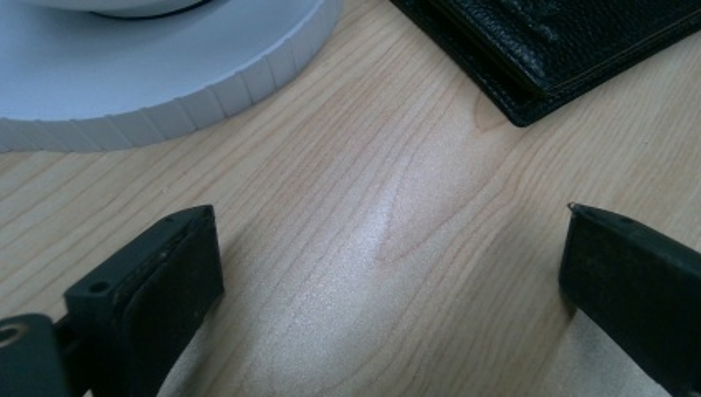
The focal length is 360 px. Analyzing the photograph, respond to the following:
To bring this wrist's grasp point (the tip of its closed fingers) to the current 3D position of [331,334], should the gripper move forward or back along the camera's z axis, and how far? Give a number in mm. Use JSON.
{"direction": "back", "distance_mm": 24}

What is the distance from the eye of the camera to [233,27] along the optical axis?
0.406 feet

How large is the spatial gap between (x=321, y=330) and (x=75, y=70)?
0.114 meters

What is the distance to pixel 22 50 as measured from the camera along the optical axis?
0.393 ft

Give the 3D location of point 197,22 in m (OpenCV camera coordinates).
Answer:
(-0.054, -0.062, 0.125)

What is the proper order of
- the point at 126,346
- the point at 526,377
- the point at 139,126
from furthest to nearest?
the point at 139,126 → the point at 526,377 → the point at 126,346

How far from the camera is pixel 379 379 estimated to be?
8.5 cm

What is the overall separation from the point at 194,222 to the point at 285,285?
31 millimetres

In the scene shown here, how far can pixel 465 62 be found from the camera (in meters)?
0.126

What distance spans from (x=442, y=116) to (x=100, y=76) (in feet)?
0.368

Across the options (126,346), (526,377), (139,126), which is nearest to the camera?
(126,346)

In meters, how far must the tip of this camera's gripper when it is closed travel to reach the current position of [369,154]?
0.022

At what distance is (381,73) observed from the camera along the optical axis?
13.0 centimetres

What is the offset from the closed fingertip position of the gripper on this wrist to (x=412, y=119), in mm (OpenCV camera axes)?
(11, -34, 7)

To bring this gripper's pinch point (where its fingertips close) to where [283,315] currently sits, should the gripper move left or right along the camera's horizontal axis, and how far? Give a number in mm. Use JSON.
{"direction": "left", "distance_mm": 27}

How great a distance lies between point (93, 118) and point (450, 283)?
114 millimetres

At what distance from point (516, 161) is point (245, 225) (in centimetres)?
8.5

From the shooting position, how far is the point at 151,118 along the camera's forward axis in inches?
4.33

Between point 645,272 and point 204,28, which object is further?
point 204,28

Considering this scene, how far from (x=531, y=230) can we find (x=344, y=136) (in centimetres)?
6.3

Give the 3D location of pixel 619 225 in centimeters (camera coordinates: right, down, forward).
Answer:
(5.3, 0.5, 7.1)

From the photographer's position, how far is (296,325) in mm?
91

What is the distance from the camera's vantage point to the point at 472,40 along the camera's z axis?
124 millimetres

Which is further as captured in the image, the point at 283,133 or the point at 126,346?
the point at 283,133

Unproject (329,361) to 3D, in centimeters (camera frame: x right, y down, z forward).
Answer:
(-0.5, 4.0, 8.7)

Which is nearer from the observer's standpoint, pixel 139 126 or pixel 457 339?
pixel 457 339

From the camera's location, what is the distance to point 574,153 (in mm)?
113
